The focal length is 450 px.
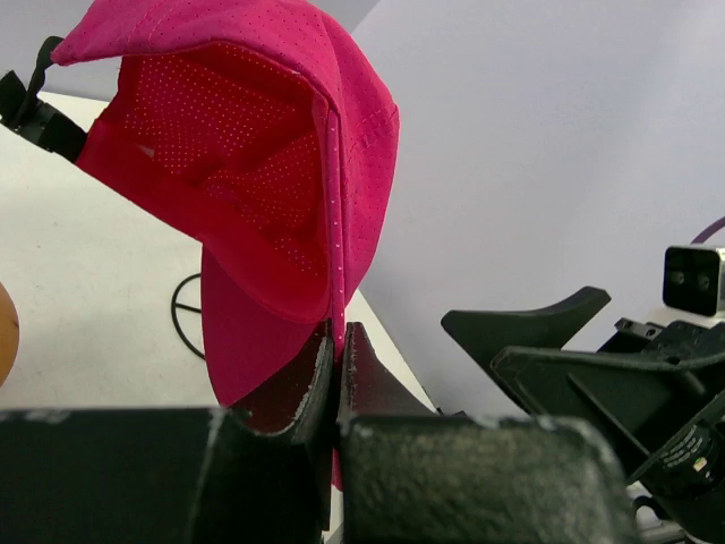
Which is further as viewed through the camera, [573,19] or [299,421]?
[573,19]

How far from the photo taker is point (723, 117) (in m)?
0.607

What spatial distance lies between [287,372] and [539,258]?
753 mm

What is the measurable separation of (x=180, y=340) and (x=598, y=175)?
0.663 metres

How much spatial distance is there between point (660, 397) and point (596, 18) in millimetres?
667

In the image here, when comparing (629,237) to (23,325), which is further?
(629,237)

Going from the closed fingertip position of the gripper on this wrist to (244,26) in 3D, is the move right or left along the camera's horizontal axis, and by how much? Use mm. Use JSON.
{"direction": "left", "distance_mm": 30}

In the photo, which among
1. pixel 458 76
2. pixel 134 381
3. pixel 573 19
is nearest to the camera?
pixel 134 381

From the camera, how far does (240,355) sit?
0.698ft

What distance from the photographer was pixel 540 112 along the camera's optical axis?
0.727m

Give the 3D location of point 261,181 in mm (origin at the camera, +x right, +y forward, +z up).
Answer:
(-46, 205, 44)

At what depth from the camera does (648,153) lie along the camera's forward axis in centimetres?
66.1

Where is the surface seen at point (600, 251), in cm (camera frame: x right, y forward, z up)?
(39.2, 72.0, 4.2)

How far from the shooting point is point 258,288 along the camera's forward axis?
19.6cm

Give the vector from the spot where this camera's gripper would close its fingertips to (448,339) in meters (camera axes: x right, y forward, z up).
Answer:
(0.180, 0.739, -0.107)

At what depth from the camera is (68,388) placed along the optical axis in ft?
1.406

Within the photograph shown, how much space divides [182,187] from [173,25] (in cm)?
9.0

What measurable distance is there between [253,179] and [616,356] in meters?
0.193

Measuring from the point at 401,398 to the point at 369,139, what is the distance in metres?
0.119

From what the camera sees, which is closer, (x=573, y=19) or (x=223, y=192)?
(x=223, y=192)

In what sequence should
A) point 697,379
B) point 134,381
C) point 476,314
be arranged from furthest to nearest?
point 134,381 → point 476,314 → point 697,379

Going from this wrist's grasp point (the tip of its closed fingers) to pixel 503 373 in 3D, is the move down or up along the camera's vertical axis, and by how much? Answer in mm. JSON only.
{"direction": "down", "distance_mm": 28}

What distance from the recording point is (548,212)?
0.750m

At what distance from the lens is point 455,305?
866 mm

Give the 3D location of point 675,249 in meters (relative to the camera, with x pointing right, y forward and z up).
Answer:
(0.204, 0.285, 0.018)

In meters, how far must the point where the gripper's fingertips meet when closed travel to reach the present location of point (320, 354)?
0.041

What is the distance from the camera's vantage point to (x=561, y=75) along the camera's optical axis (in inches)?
27.60
